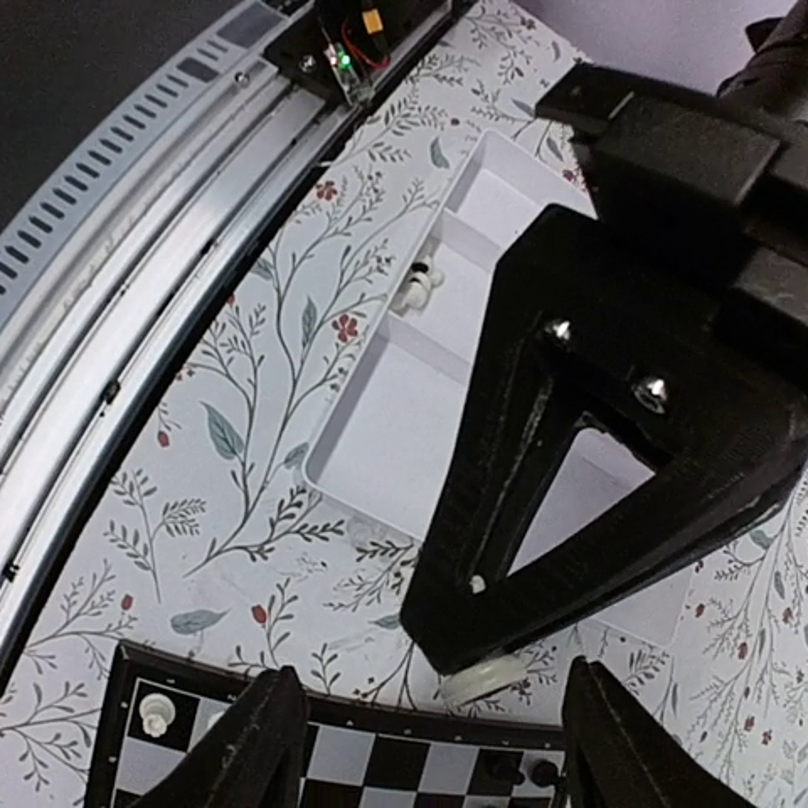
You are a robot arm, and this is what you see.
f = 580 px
what's the side-to-side gap from the fingers to the floral table cover located at (209, 559)
(in cm)
Answer:
Left by 11.1cm
What distance lies between the white plastic compartment tray located at (381, 453) and the tips of the gripper? (in cm)
Answer:
22.9cm
Tell me the distance from the viewpoint to the floral table cover located at (209, 559). (in cm)
Answer:
27.4cm
